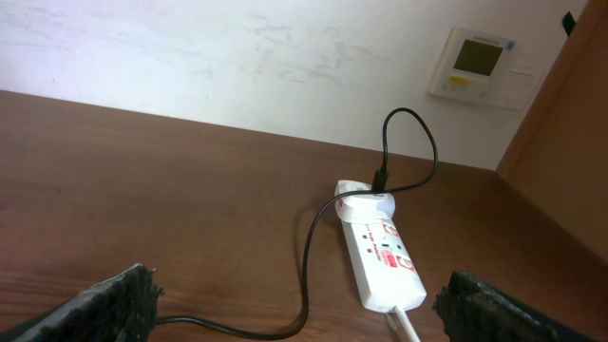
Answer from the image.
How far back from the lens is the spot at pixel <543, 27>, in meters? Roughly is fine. The depth is 0.58m.
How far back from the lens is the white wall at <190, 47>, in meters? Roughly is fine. The depth is 0.54m.
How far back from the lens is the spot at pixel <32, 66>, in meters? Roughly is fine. The depth is 0.53m.
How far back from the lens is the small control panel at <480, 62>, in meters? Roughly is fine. The depth is 0.60m.
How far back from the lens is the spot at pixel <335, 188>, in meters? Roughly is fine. The depth is 0.46m.
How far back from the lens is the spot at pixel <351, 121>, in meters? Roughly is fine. The depth is 0.63m.
